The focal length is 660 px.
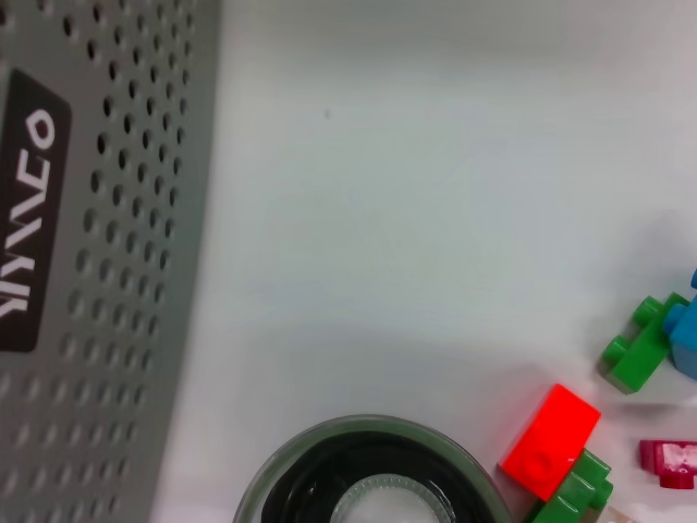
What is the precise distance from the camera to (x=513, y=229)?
0.738 feet

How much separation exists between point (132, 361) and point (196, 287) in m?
0.055

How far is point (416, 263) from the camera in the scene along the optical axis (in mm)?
228

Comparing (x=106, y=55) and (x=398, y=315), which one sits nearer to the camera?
(x=106, y=55)

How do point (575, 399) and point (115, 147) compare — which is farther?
point (575, 399)

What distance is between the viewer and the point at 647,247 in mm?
217

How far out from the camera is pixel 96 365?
170 millimetres

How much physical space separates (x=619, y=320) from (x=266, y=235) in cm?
12.2

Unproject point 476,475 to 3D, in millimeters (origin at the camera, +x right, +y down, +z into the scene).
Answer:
(38, 59, 188)

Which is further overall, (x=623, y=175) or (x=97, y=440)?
(x=623, y=175)

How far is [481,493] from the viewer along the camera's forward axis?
0.185 m

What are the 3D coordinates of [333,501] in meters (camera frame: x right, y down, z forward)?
(-0.002, 0.068, 0.191)

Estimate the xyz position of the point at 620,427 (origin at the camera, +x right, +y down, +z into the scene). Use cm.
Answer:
(8.6, 5.0, 20.7)

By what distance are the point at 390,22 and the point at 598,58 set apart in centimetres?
7.5

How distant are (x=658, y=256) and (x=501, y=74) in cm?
8.2

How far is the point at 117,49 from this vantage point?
17.3cm

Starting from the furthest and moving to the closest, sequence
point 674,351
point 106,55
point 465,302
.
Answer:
point 465,302, point 674,351, point 106,55

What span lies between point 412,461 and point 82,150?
0.120 metres

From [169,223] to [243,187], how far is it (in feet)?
0.154

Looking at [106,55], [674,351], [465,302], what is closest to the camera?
[106,55]

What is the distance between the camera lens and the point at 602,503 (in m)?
0.191

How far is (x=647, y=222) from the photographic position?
218 millimetres

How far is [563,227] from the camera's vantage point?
22.2cm
